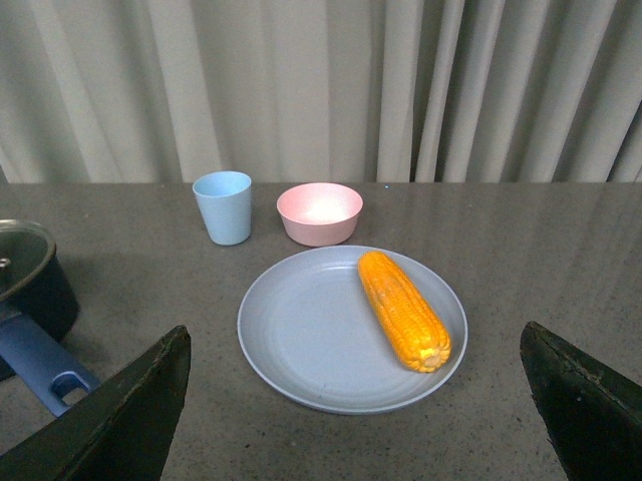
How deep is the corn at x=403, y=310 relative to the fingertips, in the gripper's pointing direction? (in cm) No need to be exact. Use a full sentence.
To be level with the corn at x=403, y=310, the gripper must still advance 22 centimetres.
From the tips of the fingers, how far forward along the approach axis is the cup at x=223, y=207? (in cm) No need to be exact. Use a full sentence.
The remaining forward travel before the fingers are even with the cup at x=223, y=207 is 38 centimetres.
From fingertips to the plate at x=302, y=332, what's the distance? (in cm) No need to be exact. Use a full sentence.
Measured at the fingertips, my distance to the plate at x=302, y=332 is 31 centimetres.
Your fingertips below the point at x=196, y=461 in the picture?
No.
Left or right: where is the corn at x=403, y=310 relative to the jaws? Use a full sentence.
In this image, the corn at x=403, y=310 sits on the gripper's right.
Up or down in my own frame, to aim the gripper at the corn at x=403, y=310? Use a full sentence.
To aim directly at the corn at x=403, y=310, the end effector must shift, in its own frame, down.
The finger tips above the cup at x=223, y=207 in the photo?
No.
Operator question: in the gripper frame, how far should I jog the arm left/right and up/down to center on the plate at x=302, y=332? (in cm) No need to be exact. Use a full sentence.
The sideways and vertical offset from the gripper's axis to the plate at x=302, y=332 is 3 centimetres left and 21 centimetres down.
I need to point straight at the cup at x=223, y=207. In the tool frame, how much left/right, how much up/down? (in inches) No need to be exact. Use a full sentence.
To center the cup at x=223, y=207 on the tool axis, the gripper moves 5 inches left and 6 inches down.
